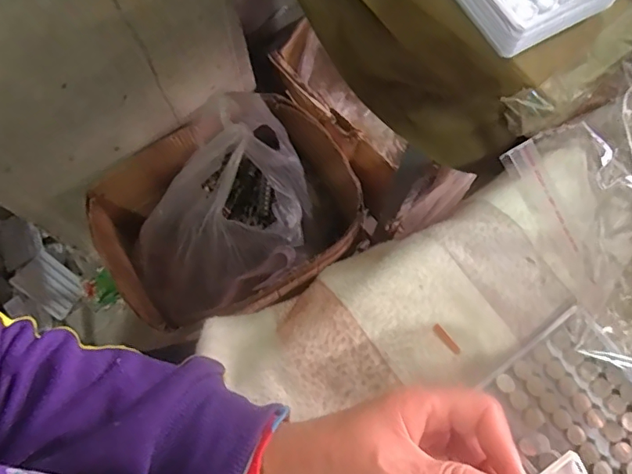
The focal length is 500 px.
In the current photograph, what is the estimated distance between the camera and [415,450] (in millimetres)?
236

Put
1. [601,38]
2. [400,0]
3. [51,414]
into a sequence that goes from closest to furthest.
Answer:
[51,414] < [601,38] < [400,0]

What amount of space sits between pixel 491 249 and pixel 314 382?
0.15 m

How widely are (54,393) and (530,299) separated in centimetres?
29.5

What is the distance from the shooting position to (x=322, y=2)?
1.782 feet

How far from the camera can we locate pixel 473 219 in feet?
1.11

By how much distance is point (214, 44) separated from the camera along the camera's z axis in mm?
772

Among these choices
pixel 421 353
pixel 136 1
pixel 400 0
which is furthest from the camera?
pixel 136 1

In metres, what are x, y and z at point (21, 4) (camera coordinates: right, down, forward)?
(-0.310, -0.245, 0.523)

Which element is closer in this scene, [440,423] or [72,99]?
[440,423]

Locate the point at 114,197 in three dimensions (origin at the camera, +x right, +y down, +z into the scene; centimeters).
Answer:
(-35.8, -7.0, 88.5)

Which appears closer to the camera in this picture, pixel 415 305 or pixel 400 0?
pixel 415 305

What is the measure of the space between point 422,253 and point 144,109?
2.026 ft

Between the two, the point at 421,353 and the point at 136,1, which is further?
the point at 136,1

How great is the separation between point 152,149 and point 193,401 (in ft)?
2.15

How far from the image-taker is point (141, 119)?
810mm

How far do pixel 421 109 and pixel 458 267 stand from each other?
0.19m

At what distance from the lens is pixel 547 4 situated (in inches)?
12.46

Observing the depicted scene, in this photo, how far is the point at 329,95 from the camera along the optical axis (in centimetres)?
100.8

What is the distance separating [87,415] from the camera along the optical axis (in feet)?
0.90

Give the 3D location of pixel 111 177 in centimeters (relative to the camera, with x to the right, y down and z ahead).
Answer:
(-34.6, -10.1, 84.2)

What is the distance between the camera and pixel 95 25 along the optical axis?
606 millimetres

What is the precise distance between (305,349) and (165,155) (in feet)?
2.13
